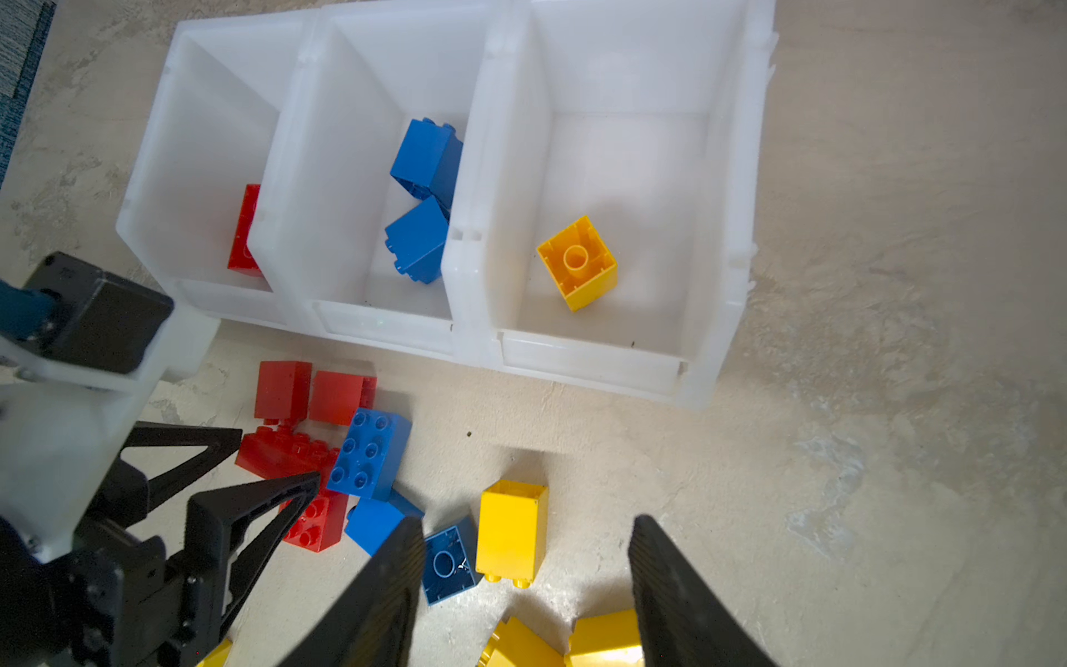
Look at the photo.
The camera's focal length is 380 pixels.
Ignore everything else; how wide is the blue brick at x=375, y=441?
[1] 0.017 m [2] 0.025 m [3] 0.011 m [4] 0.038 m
[4]
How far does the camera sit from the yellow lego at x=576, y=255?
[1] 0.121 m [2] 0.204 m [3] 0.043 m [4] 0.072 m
[2]
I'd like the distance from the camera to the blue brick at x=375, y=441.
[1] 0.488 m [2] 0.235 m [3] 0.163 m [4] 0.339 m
[2]
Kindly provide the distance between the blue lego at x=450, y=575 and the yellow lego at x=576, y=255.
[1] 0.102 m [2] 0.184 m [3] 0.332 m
[2]
